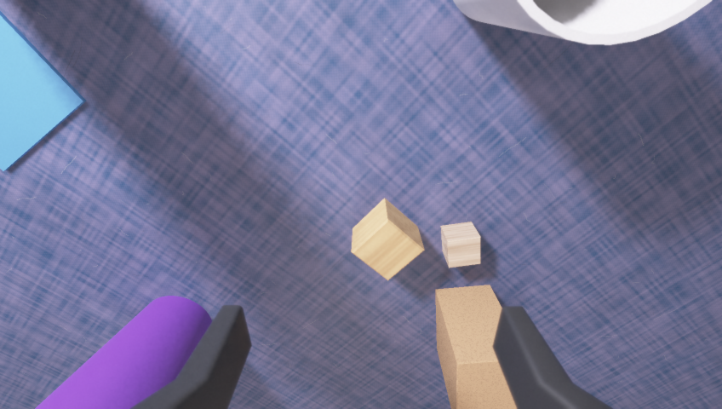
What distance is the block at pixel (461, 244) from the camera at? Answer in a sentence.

Looking through the camera, the block at pixel (461, 244) is about 24.2 centimetres away.

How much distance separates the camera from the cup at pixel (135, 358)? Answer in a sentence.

The cup at pixel (135, 358) lies at roughly 22.9 centimetres from the camera.

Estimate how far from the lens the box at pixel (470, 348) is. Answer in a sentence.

The depth at the box at pixel (470, 348) is 23.1 centimetres.

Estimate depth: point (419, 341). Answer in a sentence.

Point (419, 341) sits 31.7 centimetres from the camera.

